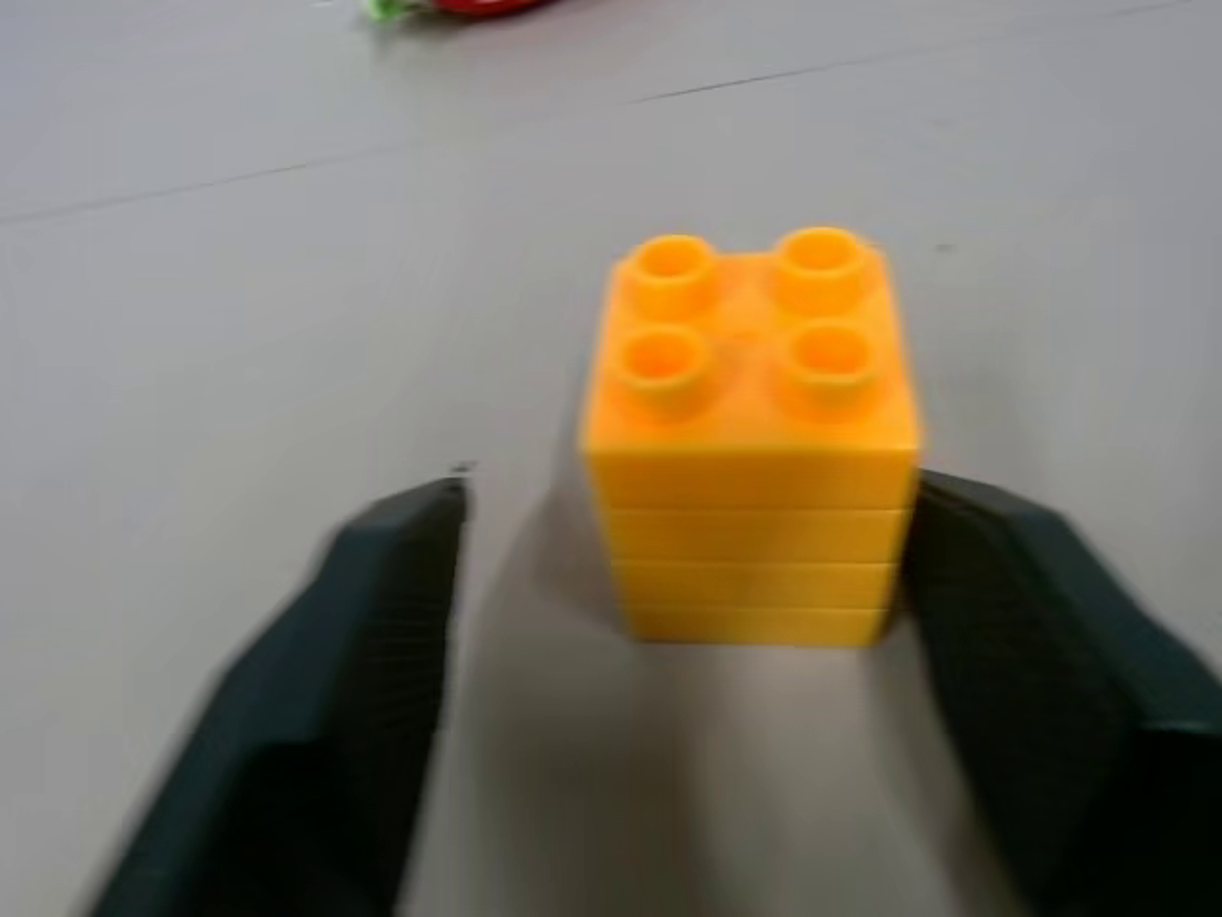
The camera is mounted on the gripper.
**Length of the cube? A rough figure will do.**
48 millimetres, roughly.

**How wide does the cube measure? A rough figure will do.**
My estimate is 32 millimetres.

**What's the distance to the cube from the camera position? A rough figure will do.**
Roughly 73 millimetres.

